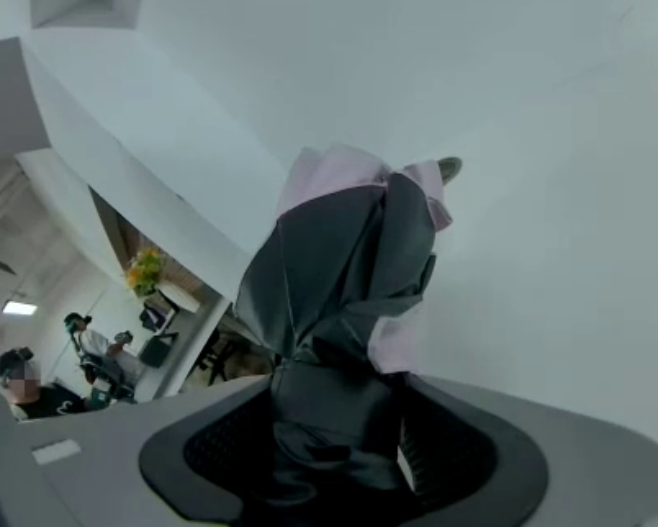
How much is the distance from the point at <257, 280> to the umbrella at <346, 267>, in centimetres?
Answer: 4.0cm
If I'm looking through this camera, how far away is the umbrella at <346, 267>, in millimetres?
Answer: Somewhere near 97mm.
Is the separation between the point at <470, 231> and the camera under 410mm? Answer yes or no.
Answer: yes
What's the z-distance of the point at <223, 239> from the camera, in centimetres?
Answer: The depth is 40.3cm.
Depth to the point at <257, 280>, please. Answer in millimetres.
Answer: About 106mm from the camera.
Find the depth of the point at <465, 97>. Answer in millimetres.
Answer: Estimated at 245mm.
